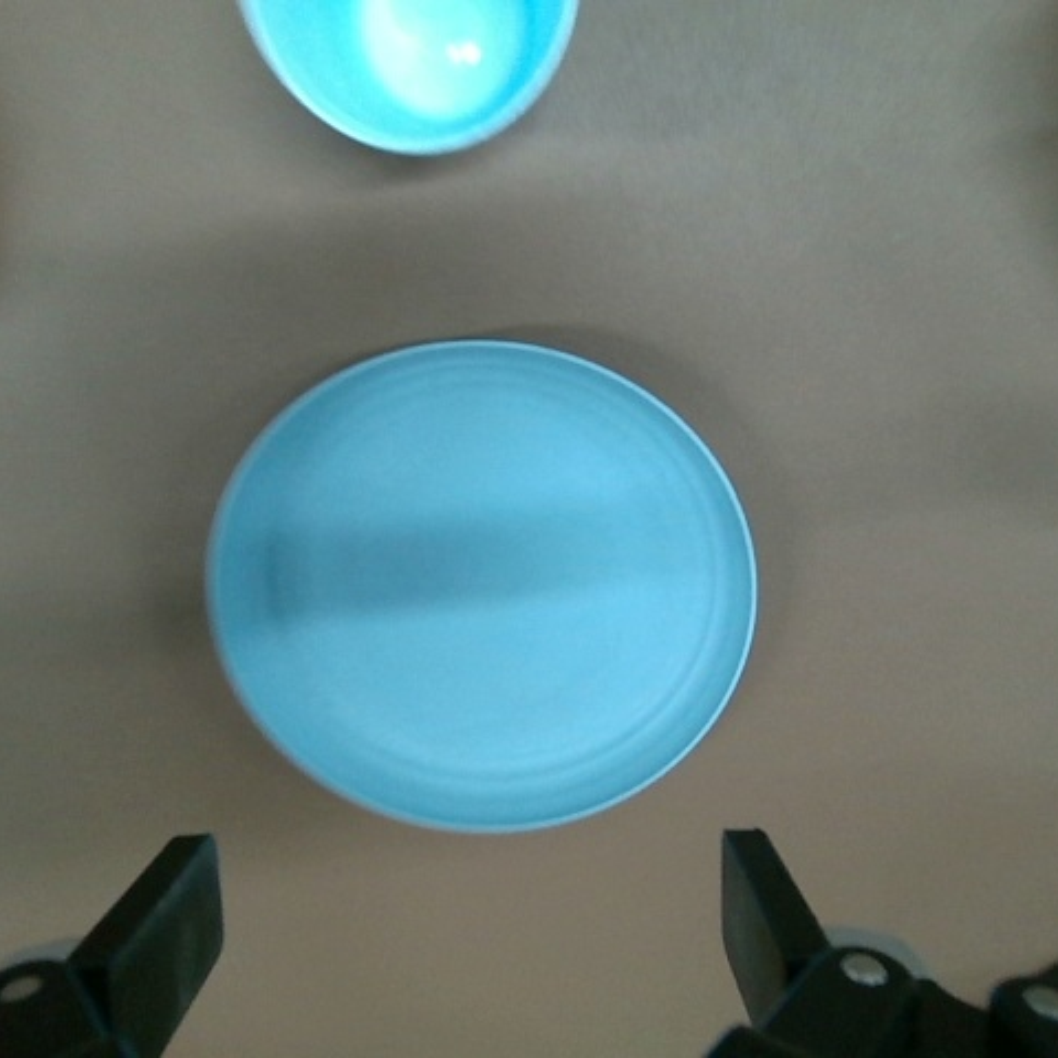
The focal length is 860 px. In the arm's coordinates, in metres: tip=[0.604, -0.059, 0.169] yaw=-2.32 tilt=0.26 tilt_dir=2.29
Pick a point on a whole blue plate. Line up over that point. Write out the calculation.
Whole blue plate: at (479, 580)
Going straight down, the gripper lands at: (507, 525)
Gap right in the picture ≈ -0.012 m
Gap up in the picture ≈ -0.022 m
Picture right, in the arm's axes = (cos(yaw), sin(yaw)) = (cos(-2.32), sin(-2.32)) = (-0.681, -0.732)
Picture up, in the arm's axes = (-sin(yaw), cos(yaw)) = (0.732, -0.681)
Move = gap right · picture right + gap up · picture up = -0.012 · (-0.681, -0.732) + (-0.022) · (0.732, -0.681) = (-0.008, 0.024) m
Goal = tip + move = (0.604, -0.059) + (-0.008, 0.024) = (0.596, -0.035) m
Distance to move = √((-0.008)² + 0.024²) = 0.025 m
Already lined up (within 0.02 m)? 0.025 ≥ 0.02, so no
